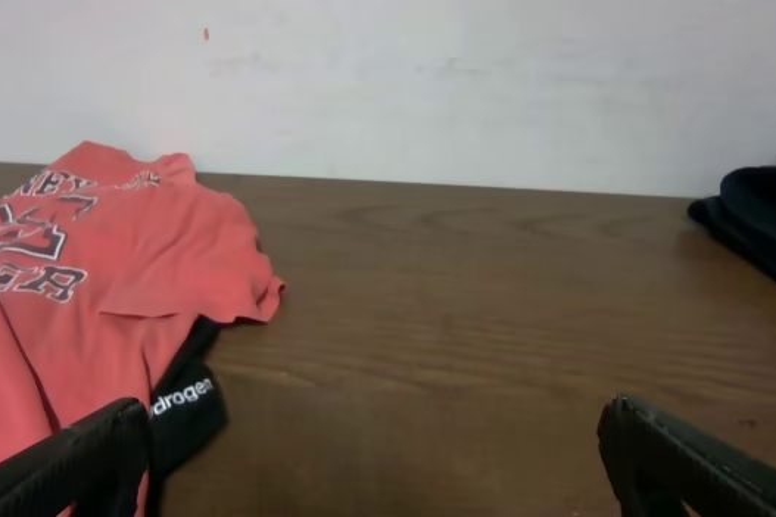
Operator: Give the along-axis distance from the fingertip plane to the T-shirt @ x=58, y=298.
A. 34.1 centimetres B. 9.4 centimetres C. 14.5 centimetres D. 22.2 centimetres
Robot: D. 22.2 centimetres
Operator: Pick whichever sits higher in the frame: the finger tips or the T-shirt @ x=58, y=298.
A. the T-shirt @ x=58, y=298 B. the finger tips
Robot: A. the T-shirt @ x=58, y=298
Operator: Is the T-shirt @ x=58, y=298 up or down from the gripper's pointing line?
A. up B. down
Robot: B. down
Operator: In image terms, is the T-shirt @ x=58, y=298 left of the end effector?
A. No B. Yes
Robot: B. Yes
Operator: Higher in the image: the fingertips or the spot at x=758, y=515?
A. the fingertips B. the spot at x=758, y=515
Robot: A. the fingertips
